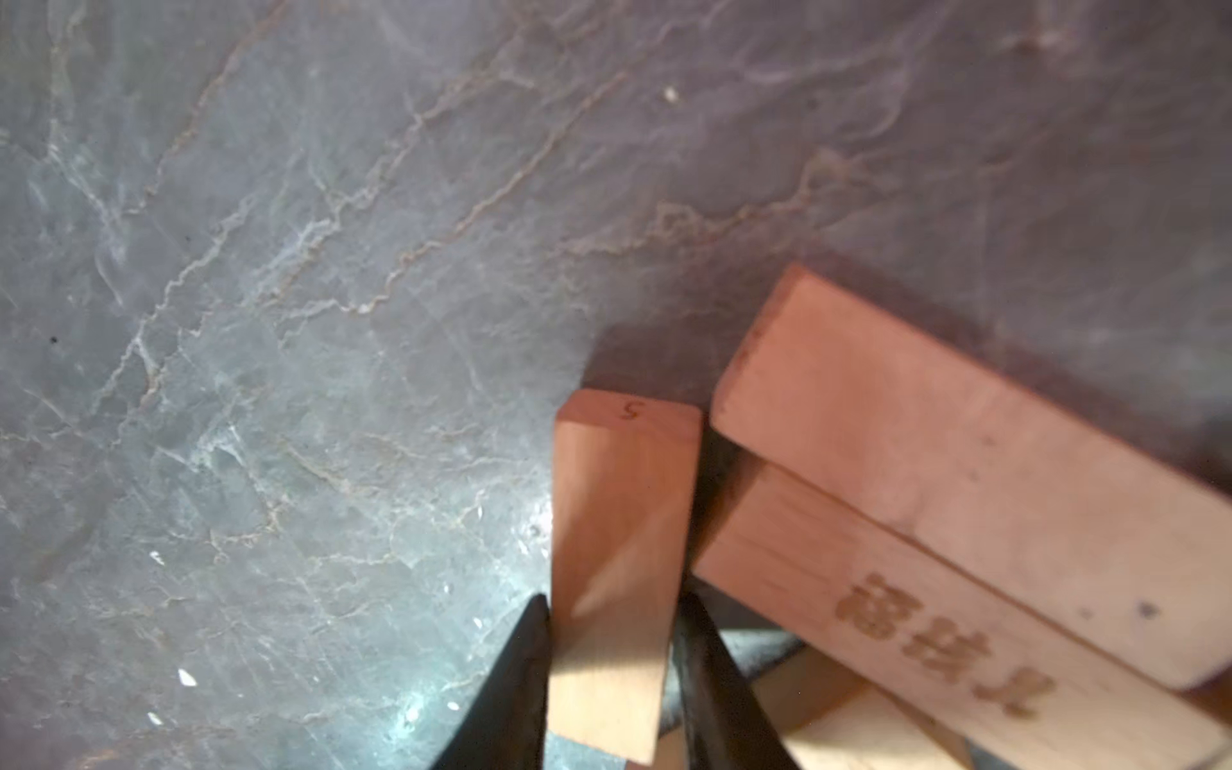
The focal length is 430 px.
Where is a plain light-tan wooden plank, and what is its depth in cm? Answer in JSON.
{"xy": [1050, 509], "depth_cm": 5.9}
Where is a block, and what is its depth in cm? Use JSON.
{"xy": [939, 640], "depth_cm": 6.9}
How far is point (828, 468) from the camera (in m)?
0.064
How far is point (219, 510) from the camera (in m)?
0.131
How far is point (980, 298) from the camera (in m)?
0.065
